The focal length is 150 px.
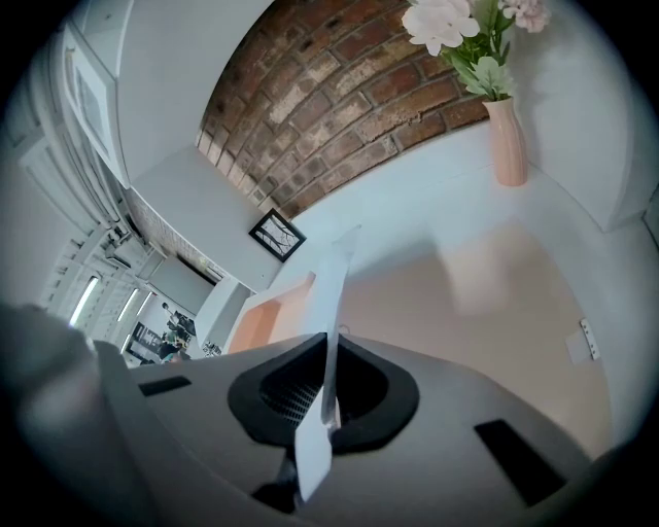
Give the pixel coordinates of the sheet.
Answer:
(333, 293)

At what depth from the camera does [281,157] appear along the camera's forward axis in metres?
0.404

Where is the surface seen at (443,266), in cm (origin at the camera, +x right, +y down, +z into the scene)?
(14.0, 0.7, 16.6)

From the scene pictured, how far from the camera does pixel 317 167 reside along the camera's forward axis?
40.3 cm

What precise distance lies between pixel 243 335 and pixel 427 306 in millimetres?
324

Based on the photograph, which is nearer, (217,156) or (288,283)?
(288,283)

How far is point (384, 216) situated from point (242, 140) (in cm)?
48.5

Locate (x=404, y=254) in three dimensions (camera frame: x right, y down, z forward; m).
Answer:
(0.112, -0.008, 0.219)

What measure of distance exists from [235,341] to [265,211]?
50.6 centimetres

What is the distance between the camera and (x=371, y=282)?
22.8 cm

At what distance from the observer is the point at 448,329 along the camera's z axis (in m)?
0.122

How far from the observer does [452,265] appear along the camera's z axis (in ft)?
0.520

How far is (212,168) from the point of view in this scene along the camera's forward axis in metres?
0.387

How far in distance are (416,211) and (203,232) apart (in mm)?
514

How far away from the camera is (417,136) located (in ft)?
0.874

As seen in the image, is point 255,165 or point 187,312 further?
point 187,312

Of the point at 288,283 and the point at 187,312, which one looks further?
the point at 187,312

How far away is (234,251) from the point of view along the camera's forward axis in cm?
41.2
